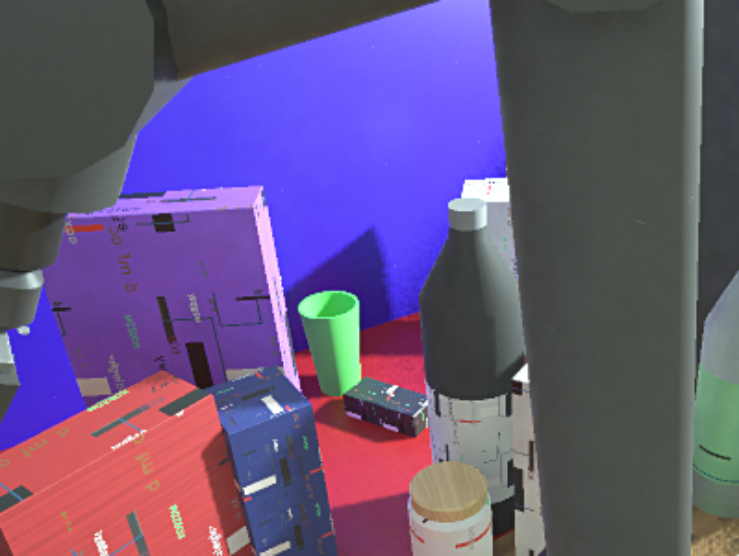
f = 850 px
farther target (the jar at [450, 532], pixel [12, 50]) - the jar at [450, 532]
line length the jar at [450, 532] to pixel [237, 543] - 174 mm
farther item, pixel [293, 101] vs pixel [237, 543] - pixel [293, 101]
pixel [510, 310] vs pixel [580, 247] farther - pixel [510, 310]
measured distance pixel [510, 310] to pixel [12, 50] - 443 mm
pixel [236, 238] distance from viewpoint - 734 mm
pixel [602, 377] depth - 352 mm
